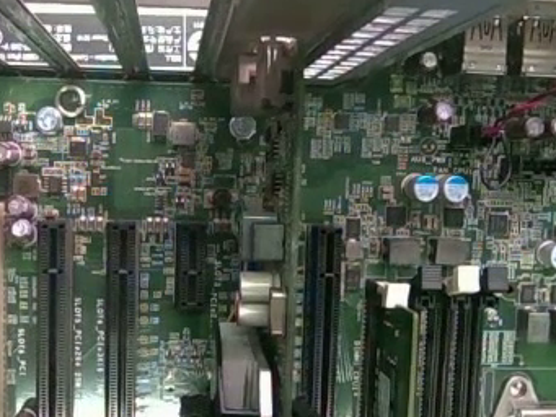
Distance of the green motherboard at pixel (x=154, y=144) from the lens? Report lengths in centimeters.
19.2 cm
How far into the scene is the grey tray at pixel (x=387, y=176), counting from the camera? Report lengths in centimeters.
I can't answer that: there isn't a grey tray in the photo.
